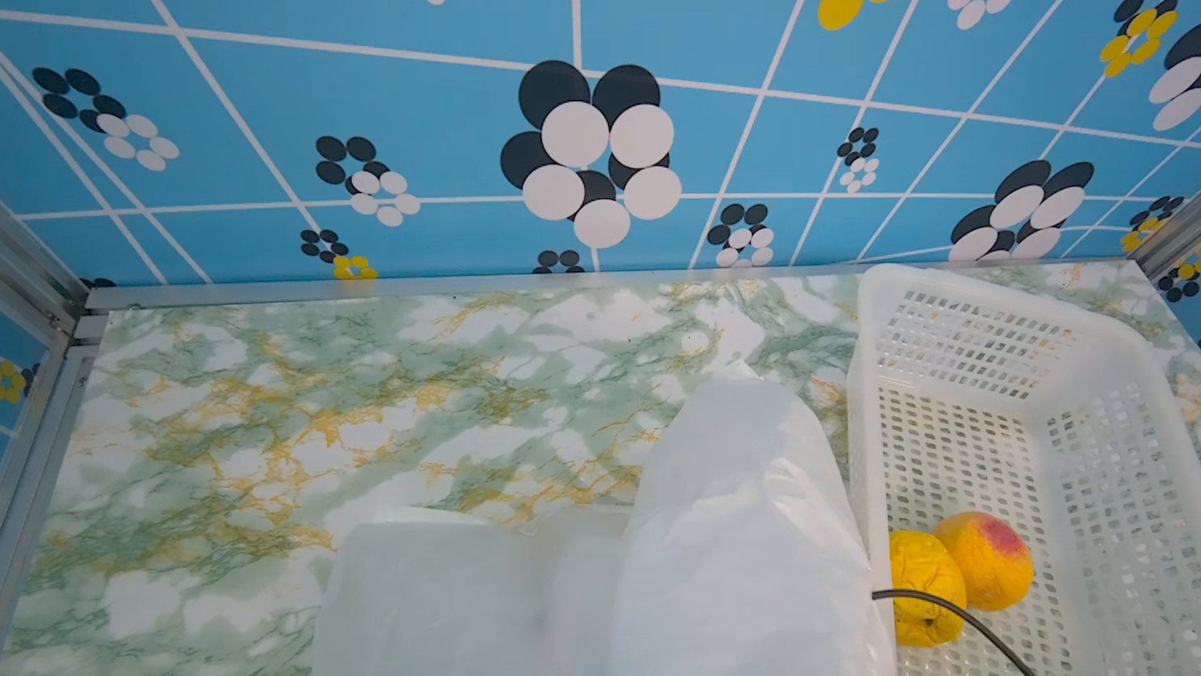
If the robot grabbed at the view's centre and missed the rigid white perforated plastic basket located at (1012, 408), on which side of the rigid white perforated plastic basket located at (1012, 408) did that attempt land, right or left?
Left.
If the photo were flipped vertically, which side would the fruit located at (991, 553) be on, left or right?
Right.
